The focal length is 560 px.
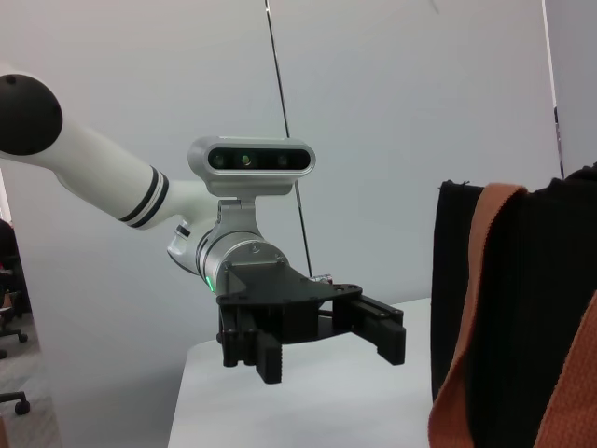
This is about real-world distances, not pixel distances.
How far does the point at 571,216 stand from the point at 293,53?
612mm

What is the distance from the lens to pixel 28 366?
336.3 cm

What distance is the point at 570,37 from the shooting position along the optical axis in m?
0.816

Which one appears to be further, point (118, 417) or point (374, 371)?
point (118, 417)

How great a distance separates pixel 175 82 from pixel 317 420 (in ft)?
1.670

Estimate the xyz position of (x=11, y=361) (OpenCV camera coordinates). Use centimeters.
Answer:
(-180.3, 83.9, 351.0)

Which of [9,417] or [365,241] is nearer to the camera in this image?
[365,241]

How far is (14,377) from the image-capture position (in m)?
3.188

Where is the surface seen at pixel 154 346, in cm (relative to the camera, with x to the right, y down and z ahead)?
(-22.4, 18.1, 84.6)

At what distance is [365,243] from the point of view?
863 mm

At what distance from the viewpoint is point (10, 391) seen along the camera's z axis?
2933mm

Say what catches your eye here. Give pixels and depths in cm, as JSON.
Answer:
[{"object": "bag", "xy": [532, 281], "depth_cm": 29.7}]

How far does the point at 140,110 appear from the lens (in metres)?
0.807

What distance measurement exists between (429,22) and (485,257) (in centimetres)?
61.1

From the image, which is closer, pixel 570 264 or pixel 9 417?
pixel 570 264

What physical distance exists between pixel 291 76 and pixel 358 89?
0.101 meters

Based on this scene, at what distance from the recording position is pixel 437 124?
0.857m

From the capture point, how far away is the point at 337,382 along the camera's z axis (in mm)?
631
